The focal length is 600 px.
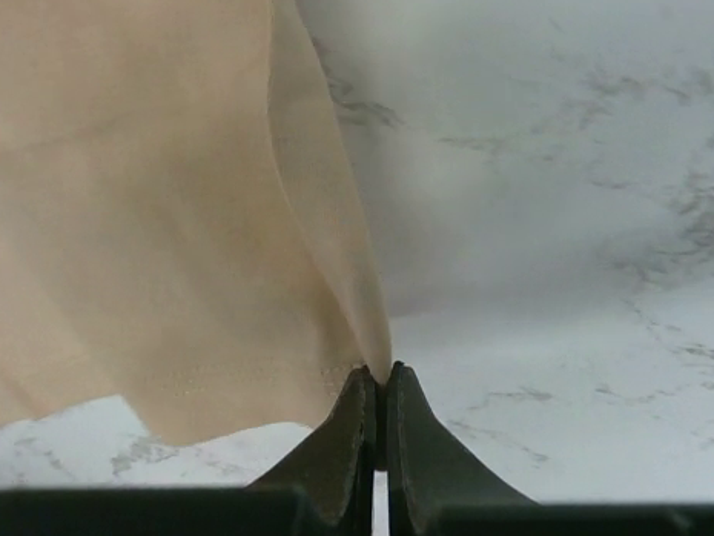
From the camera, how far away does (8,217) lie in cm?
21.9

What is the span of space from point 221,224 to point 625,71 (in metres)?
0.121

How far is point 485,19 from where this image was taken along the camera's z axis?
4.93 inches

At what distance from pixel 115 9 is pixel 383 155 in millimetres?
74

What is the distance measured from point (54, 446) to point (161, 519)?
374 millimetres

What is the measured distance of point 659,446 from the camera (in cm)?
17.8

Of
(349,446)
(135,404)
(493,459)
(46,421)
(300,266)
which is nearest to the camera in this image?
(349,446)

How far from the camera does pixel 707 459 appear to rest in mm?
174

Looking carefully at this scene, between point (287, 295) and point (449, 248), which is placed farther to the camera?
point (287, 295)

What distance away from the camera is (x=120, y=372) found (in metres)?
0.263

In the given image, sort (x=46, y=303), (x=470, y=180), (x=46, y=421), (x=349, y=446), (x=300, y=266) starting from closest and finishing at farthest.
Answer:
(x=349, y=446), (x=470, y=180), (x=300, y=266), (x=46, y=303), (x=46, y=421)

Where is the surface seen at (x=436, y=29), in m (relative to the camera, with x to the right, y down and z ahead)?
(0.017, -0.051, 0.130)

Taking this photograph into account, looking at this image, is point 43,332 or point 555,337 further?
point 43,332

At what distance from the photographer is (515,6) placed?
0.122m

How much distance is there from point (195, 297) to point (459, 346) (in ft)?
0.307

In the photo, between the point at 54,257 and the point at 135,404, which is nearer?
the point at 54,257

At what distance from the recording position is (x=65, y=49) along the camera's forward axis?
6.52 inches

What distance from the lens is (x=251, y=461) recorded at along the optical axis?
10.99 inches

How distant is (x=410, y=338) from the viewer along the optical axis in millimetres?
190

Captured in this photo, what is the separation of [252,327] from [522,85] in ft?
0.414

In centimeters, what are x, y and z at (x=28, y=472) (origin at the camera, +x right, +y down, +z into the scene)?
(-21.8, 13.6, 40.1)

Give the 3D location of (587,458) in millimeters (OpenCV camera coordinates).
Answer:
(77, 63, 193)
